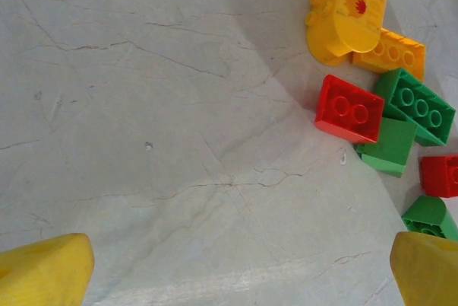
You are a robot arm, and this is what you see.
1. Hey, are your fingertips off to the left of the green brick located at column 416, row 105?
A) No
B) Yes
B
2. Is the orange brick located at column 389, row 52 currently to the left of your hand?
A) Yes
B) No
B
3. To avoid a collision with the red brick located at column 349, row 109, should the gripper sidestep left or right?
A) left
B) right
A
